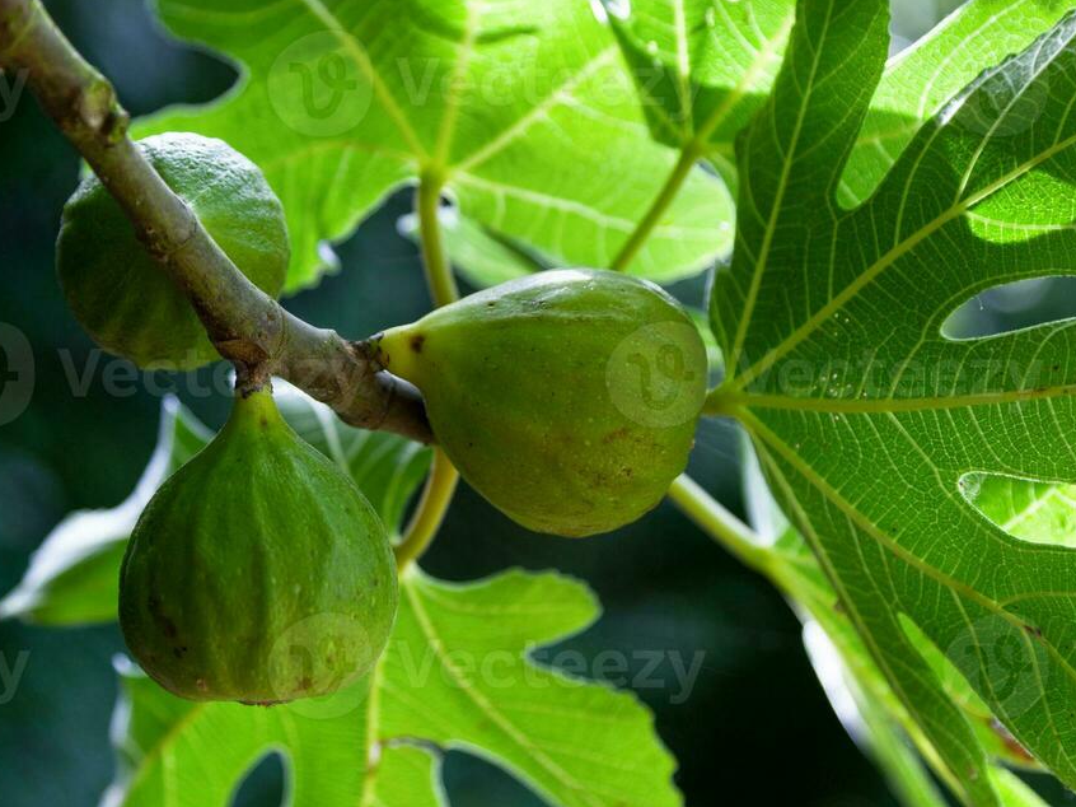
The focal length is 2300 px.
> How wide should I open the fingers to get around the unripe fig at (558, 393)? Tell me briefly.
The width of the unripe fig at (558, 393) is 1.5 inches.
